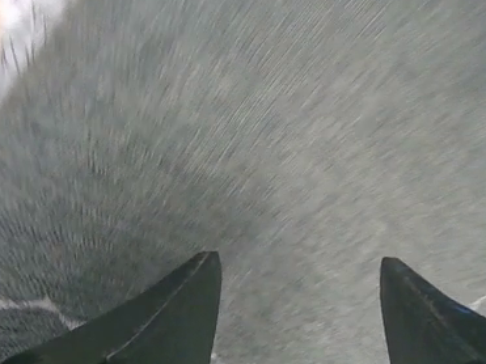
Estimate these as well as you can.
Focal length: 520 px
> fingertips to the grey cloth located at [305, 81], forward component along the gripper's axis only? (in cm) Write numbers in words.
six centimetres
> Is the grey cloth within 4.8 centimetres of the gripper's line of approach? (Y/N)
Y
